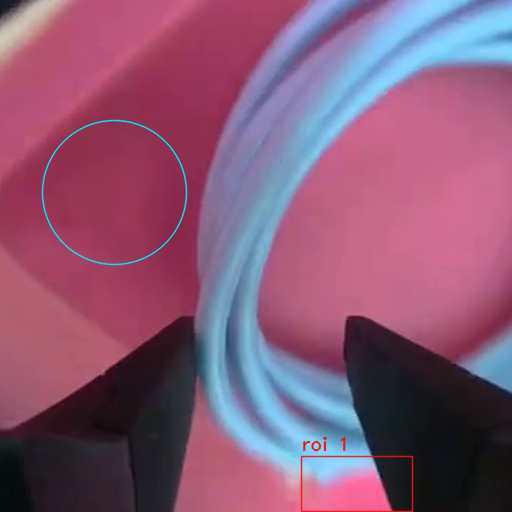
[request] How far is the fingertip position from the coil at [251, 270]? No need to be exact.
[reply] about 19 mm
